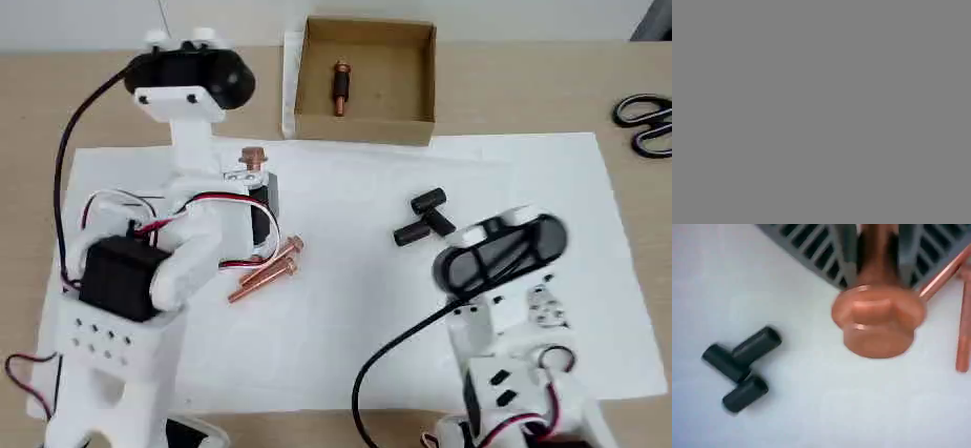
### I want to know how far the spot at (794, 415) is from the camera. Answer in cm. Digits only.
29.0

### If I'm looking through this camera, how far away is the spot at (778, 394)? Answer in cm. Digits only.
29.2

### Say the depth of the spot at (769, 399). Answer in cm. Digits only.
29.0

